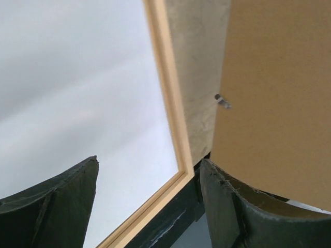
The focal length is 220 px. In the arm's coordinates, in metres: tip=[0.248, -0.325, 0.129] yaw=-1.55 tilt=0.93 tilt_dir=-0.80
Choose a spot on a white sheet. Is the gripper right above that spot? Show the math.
White sheet: at (42, 103)
Where the gripper would land: (73, 128)
Gap right in the picture ≈ -0.027 m
Gap up in the picture ≈ 0.030 m
Picture right, in the arm's axes = (cos(yaw), sin(yaw)) = (cos(-1.55), sin(-1.55)) = (0.021, -1.000)
Picture up, in the arm's axes = (-sin(yaw), cos(yaw)) = (1.000, 0.021)
Move = gap right * picture right + gap up * picture up = -0.027 * (0.021, -1.000) + 0.030 * (1.000, 0.021) = (0.029, 0.028) m
New position = tip + move = (0.248, -0.325) + (0.029, 0.028) = (0.277, -0.297) m
Length of the move = sqrt(0.029^2 + 0.028^2) = 0.040 m
Lined up (within 0.02 m)? 0.040 >= 0.02, so no
